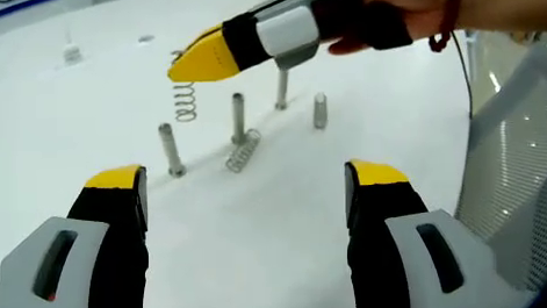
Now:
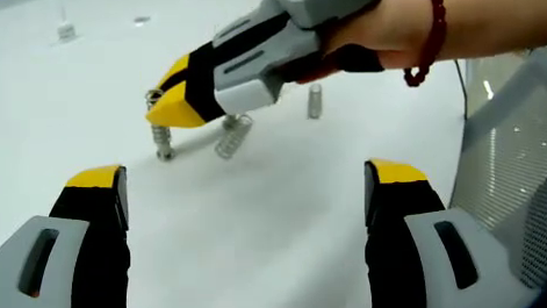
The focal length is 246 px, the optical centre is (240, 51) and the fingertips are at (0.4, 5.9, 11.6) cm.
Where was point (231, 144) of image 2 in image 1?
[241, 158]
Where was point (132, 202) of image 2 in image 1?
[151, 206]
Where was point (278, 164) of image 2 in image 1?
[287, 175]
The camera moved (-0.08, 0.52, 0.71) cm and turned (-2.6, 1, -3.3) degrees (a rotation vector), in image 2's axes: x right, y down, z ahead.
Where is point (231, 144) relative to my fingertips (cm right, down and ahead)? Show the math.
Match in image 1: (241, 158)
Lens distortion: small
Corrected for the turn = (241, 158) rotated by (2.6, -1, 3.3) degrees = (231, 145)
Parallax in y = 145 - 144 = 1 px, too small to triangulate
Depth by eye ≈ 22.2 cm
Right of the camera ≈ -0.9 cm
Down from the camera ≈ 8.9 cm
Offset = (right, down, depth) - fingertips = (-0.9, 8.9, 22.2) - (0.4, 5.9, 11.6) = (-1.3, 3.0, 10.6) cm
Between the fingers? no
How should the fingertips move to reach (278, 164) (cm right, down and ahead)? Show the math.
Match in image 1: (287, 175)
Lens distortion: too large to triangulate
Depth by eye ≈ 20.6 cm
Right of the camera ≈ 3.4 cm
Down from the camera ≈ 10.3 cm
Offset = (right, down, depth) - fingertips = (3.4, 10.3, 20.6) - (0.4, 5.9, 11.6) = (3.0, 4.4, 9.0) cm
Between the fingers? no
